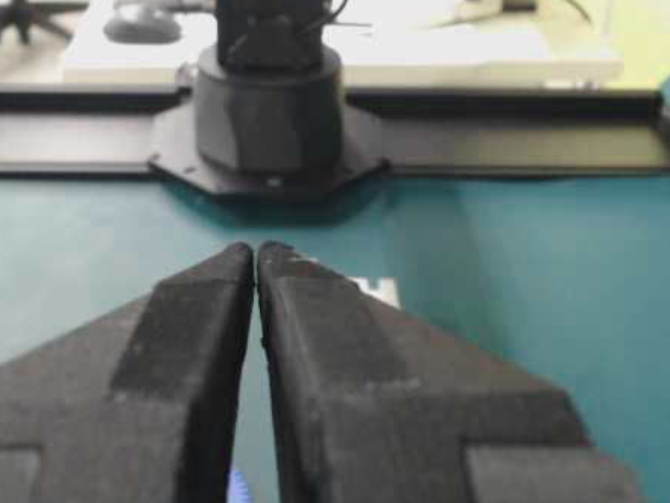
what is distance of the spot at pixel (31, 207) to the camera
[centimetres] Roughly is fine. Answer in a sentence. The z-distance from the camera to the spot at pixel (31, 207) is 76 centimetres.
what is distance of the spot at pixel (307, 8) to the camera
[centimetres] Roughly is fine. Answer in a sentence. The z-distance from the camera to the spot at pixel (307, 8) is 64 centimetres.
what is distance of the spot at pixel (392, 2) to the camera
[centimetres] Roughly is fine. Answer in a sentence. The z-distance from the camera to the spot at pixel (392, 2) is 127 centimetres.
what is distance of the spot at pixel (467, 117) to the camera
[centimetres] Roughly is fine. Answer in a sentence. The z-distance from the camera to the spot at pixel (467, 117) is 93 centimetres.
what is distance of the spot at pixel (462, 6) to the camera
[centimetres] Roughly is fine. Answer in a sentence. The z-distance from the camera to the spot at pixel (462, 6) is 124 centimetres.
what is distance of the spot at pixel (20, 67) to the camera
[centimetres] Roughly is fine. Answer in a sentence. The z-distance from the camera to the spot at pixel (20, 67) is 279 centimetres.
